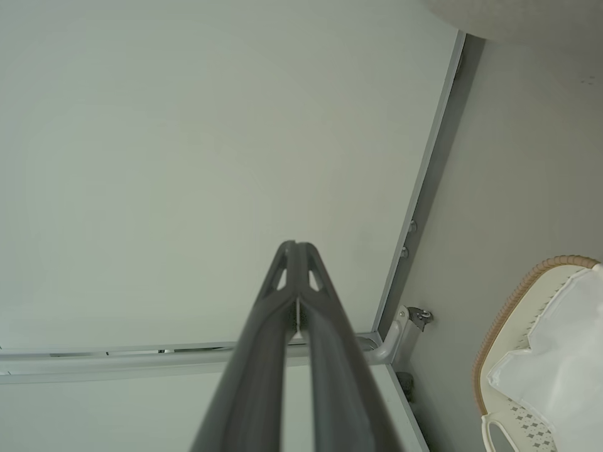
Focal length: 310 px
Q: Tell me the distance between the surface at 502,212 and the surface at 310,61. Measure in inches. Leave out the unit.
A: 18.4
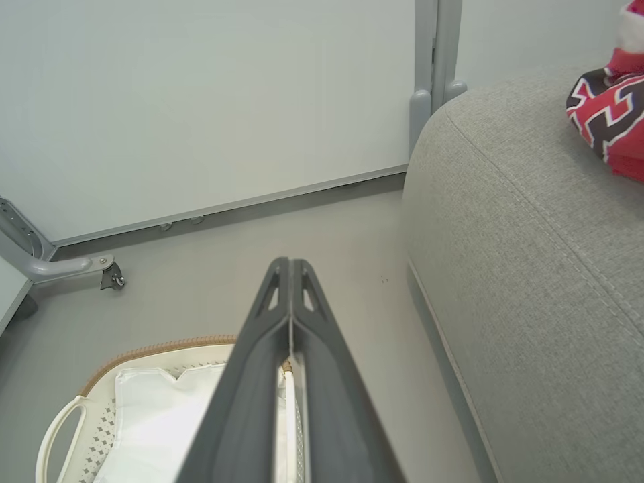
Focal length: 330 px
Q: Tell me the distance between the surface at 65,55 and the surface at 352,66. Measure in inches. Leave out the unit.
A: 19.8
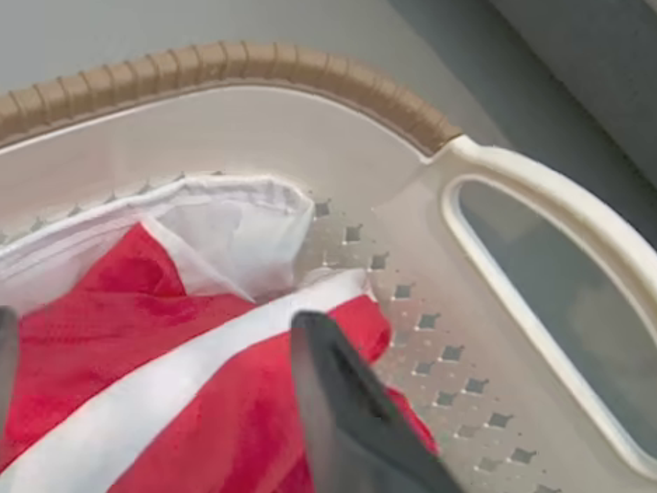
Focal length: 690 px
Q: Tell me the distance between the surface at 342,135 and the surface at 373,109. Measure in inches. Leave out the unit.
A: 0.4
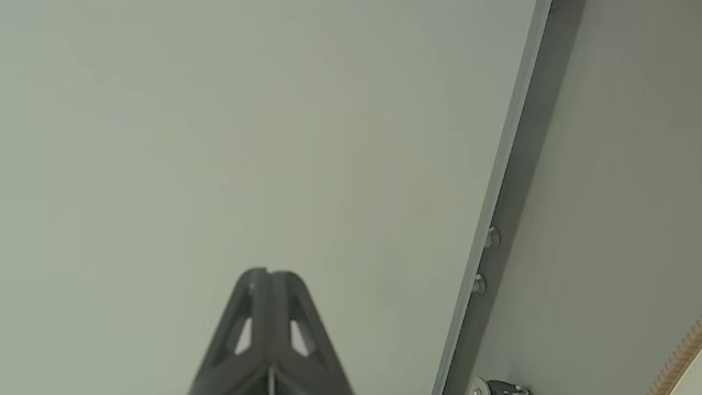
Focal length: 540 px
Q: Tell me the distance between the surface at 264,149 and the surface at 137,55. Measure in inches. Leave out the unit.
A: 7.6
